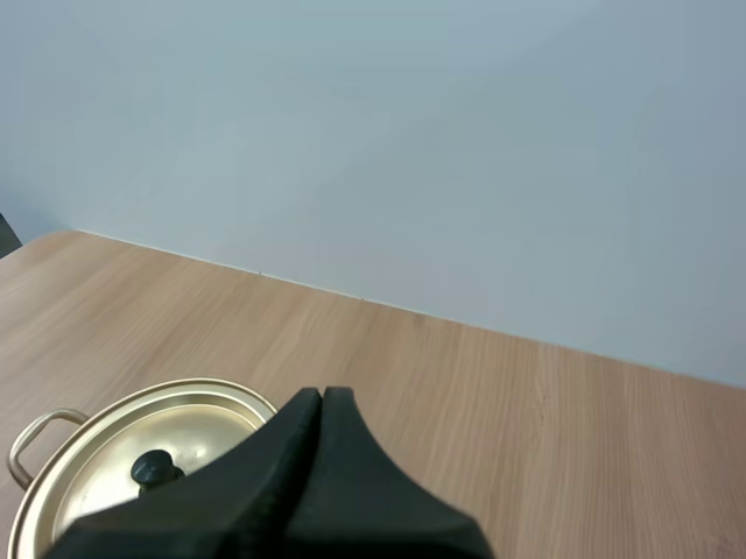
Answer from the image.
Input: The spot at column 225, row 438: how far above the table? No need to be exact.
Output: approximately 68 millimetres
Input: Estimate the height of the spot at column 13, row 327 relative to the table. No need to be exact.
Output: approximately 0 millimetres
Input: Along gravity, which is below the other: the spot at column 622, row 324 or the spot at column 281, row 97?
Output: the spot at column 622, row 324
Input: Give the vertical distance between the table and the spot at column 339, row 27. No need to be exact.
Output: approximately 285 millimetres
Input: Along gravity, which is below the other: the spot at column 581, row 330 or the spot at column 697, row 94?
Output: the spot at column 581, row 330
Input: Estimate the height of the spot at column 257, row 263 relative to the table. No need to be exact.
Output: approximately 16 millimetres
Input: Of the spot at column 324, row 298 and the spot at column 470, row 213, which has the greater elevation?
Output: the spot at column 470, row 213
